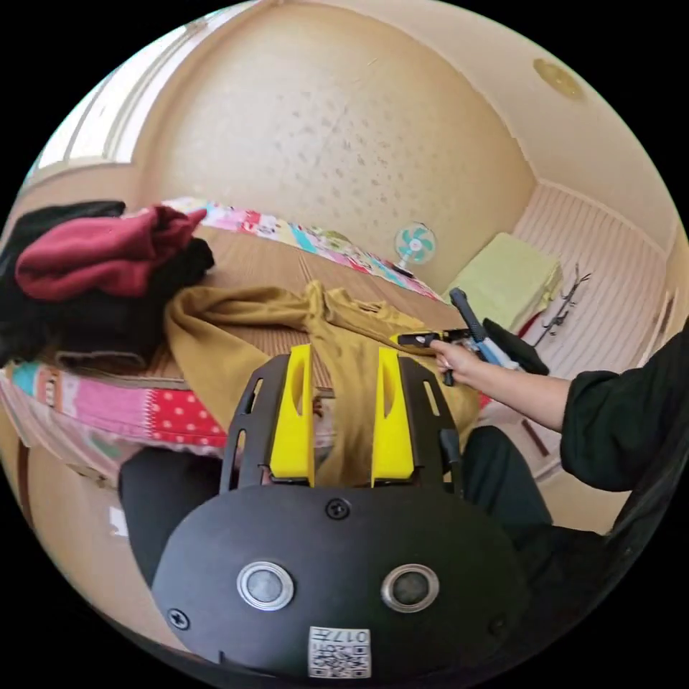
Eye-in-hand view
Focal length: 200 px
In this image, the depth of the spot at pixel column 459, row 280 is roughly 2.288 metres.
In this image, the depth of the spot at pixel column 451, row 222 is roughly 1.777 metres.
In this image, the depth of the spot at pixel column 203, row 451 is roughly 0.188 metres.
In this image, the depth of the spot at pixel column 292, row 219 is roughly 1.405 metres.
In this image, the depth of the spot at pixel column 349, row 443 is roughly 0.263 metres.
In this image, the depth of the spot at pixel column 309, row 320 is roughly 0.374 metres.
